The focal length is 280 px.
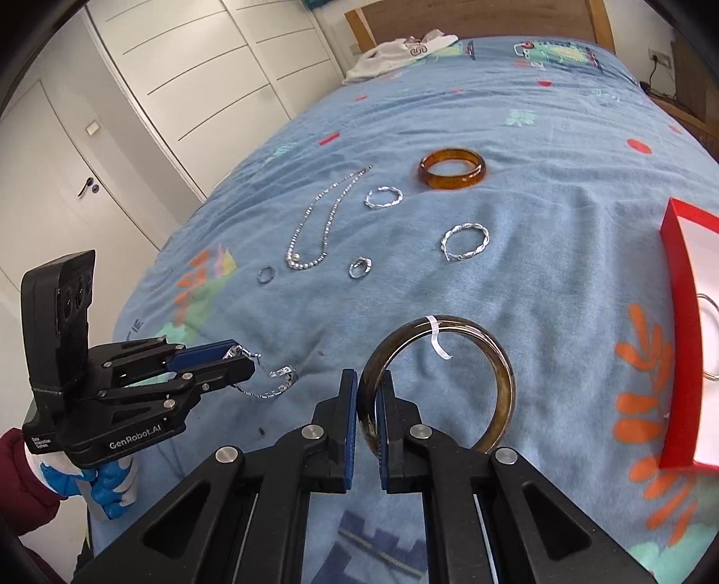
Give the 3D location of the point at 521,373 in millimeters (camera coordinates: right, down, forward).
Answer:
(87, 37, 134)

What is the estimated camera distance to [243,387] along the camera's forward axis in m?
0.22

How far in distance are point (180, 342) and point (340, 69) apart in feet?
7.05

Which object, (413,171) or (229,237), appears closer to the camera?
(413,171)

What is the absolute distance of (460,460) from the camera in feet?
0.21

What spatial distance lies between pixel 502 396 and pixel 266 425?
0.16 meters

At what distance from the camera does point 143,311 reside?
1.399 feet

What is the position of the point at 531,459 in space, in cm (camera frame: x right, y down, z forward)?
(8.5, 7.9, 10.8)

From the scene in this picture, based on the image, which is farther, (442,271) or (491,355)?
(442,271)

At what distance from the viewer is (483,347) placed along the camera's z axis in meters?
0.12

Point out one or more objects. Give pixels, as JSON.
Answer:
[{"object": "dark brown bangle", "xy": [499, 373]}]

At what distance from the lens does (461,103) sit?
39.5cm

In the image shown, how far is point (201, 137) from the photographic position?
919 mm

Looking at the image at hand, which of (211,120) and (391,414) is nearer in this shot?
(391,414)

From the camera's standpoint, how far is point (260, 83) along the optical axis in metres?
1.05

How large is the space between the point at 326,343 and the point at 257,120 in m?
1.46

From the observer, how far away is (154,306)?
1.322ft

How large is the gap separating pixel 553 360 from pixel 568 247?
91 millimetres
